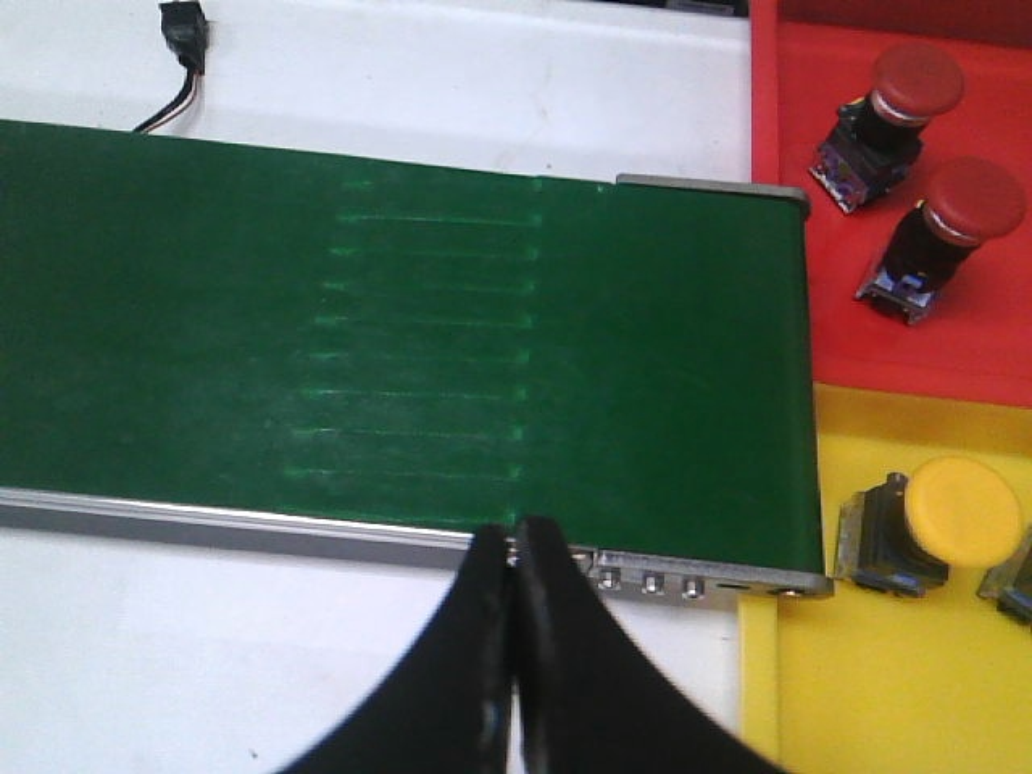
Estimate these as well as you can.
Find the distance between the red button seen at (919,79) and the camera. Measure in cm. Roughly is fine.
Approx. 34 cm.
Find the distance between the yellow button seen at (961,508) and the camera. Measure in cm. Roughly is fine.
Approx. 26 cm.
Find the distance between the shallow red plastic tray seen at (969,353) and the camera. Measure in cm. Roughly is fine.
Approx. 37 cm.
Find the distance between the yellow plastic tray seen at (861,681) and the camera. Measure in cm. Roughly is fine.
Approx. 31 cm.
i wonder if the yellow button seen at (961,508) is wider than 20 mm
Yep.
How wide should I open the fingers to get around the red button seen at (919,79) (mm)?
Approx. 36 mm.
